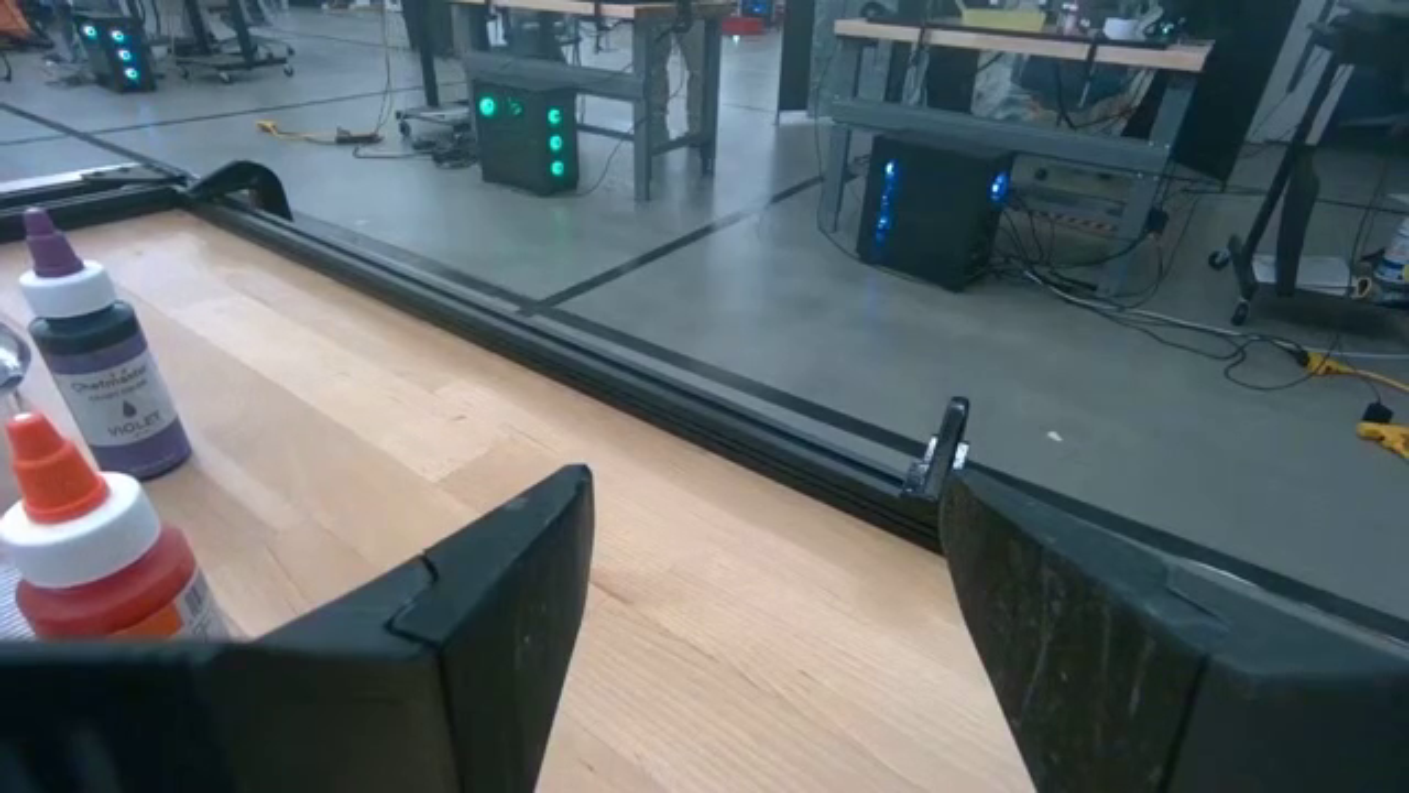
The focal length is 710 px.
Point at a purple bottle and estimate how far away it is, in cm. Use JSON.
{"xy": [84, 329], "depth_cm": 28.7}
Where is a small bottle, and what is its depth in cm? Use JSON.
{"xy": [104, 560], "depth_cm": 16.9}
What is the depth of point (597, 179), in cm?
356.7
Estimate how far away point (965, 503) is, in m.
0.10
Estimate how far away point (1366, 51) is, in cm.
231.9
